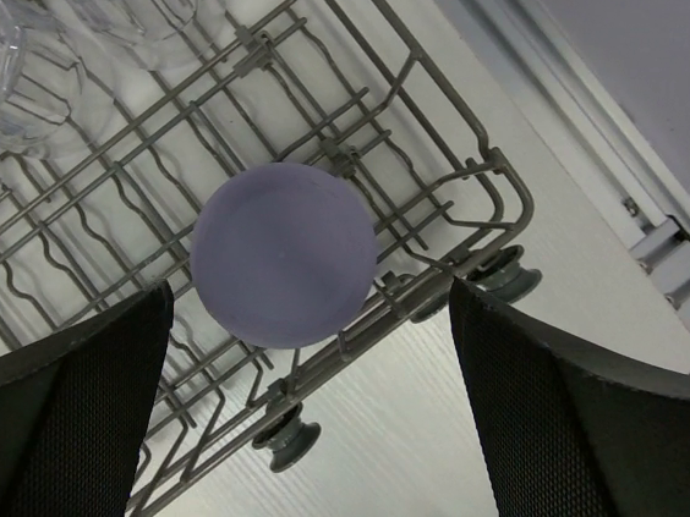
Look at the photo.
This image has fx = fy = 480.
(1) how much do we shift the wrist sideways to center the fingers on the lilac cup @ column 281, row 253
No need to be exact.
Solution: 8 mm to the left.
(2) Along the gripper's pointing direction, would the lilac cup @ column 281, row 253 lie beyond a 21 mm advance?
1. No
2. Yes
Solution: 1
